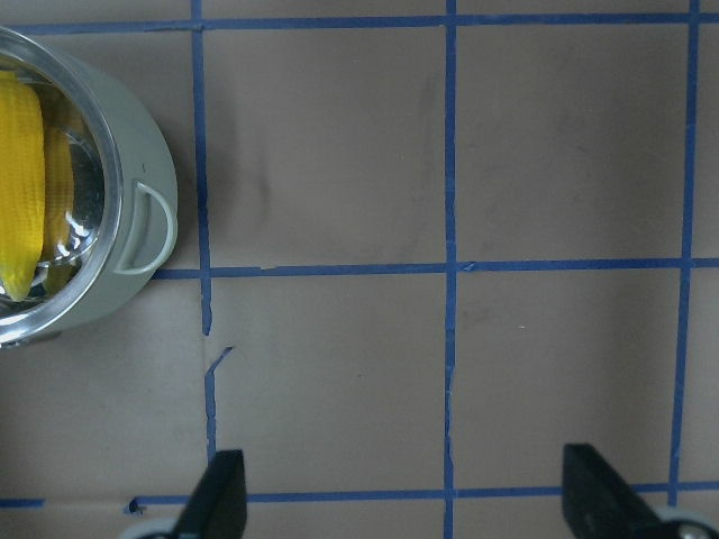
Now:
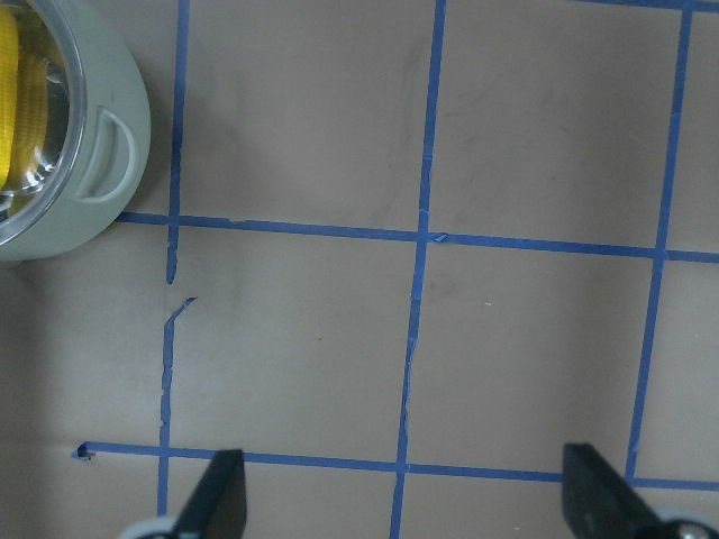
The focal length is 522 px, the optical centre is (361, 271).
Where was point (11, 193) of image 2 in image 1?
[46, 264]
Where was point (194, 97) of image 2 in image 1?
[215, 150]
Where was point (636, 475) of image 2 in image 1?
[680, 480]
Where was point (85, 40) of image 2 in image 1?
[114, 116]
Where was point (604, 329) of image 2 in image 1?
[638, 341]
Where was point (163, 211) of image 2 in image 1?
[194, 265]
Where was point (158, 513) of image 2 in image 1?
out of view
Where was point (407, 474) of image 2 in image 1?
[455, 500]
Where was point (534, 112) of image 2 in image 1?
[551, 136]
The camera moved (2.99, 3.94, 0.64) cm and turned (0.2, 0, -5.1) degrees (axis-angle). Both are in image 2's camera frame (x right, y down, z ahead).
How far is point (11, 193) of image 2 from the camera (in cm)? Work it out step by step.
In image 1: (46, 264)
Lens distortion: small
Corrected for the turn = (46, 264) rotated by (-0.2, 0, 5.1) degrees = (48, 238)
Disparity in y = 238 - 193 = 45 px
Pixels from centre = 238 - 271 = -33 px
Depth = (focal length * move down - pixels from centre * move ahead) / disparity = (522 * 3.94 - (-33) * 0.64) / 45 = (2056.68 - (-21.12)) / 45 = 2077.8 / 45 = 46.2 cm
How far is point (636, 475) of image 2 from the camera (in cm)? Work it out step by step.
In image 1: (680, 480)
Lens distortion: small
Corrected for the turn = (680, 480) rotated by (-0.2, 0, 5.1) degrees = (661, 510)
Disparity in y = 510 - 475 = 35 px
Pixels from centre = 510 - 271 = 239 px
Depth = (focal length * move down - pixels from centre * move ahead) / disparity = (522 * 3.94 - 239 * 0.64) / 35 = (2056.68 - 152.96) / 35 = 1903.72 / 35 = 54.4 cm
